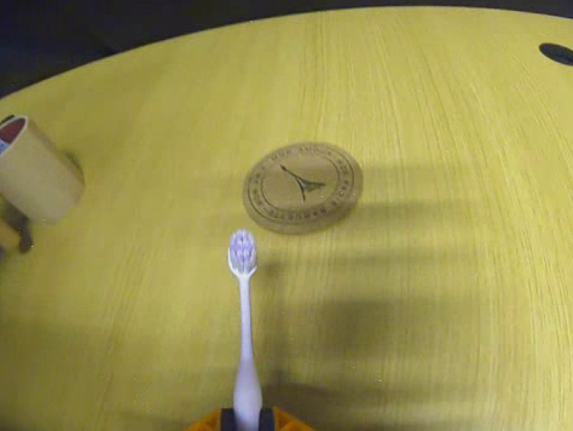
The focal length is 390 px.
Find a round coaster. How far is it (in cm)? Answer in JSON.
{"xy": [302, 190], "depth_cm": 28.9}
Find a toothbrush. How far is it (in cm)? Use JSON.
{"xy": [243, 245], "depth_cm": 19.7}
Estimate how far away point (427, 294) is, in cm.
21.7
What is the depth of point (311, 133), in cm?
32.2
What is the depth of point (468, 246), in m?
0.221
